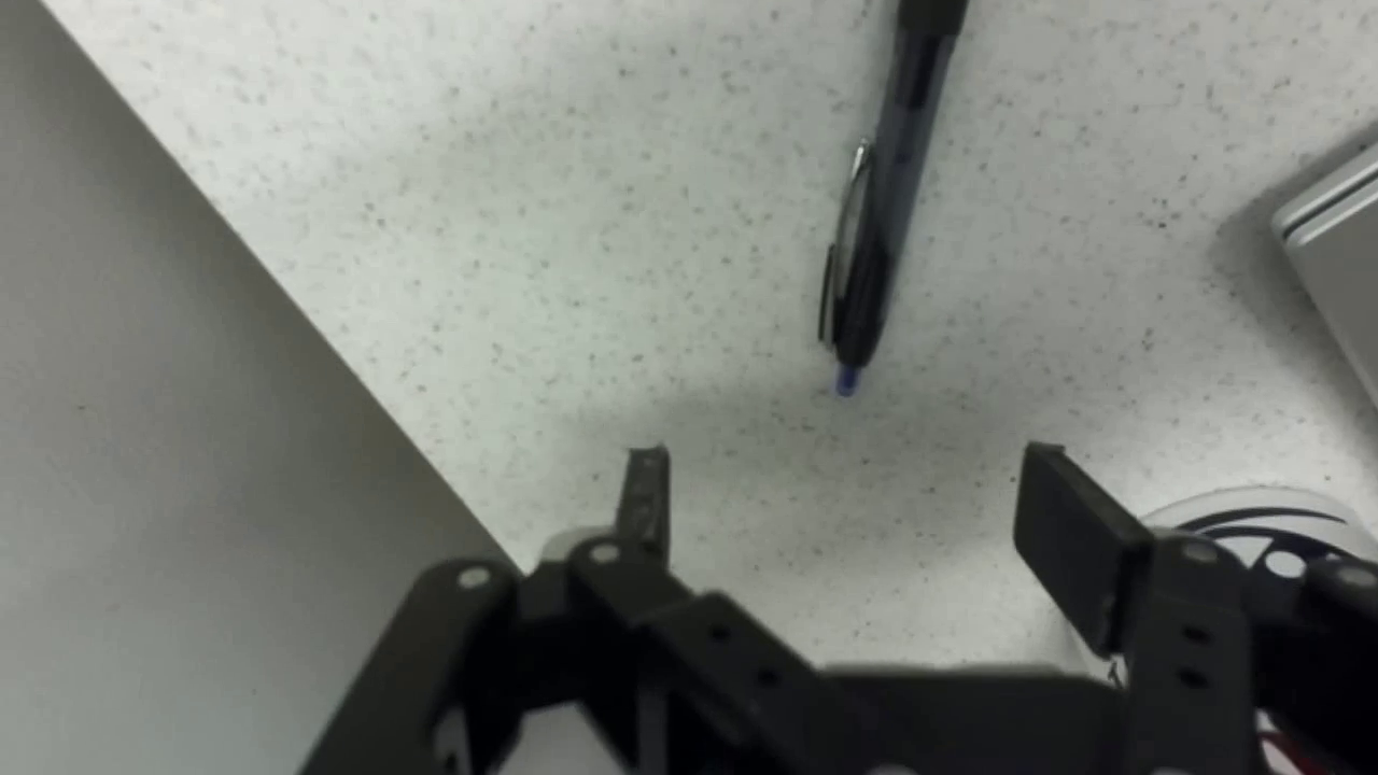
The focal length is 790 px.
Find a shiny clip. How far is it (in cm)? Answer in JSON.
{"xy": [847, 235], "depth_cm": 17.1}
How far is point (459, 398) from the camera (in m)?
0.201
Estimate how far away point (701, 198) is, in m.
0.168
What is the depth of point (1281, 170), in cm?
16.1
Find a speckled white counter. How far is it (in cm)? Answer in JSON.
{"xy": [645, 249], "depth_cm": 17.5}
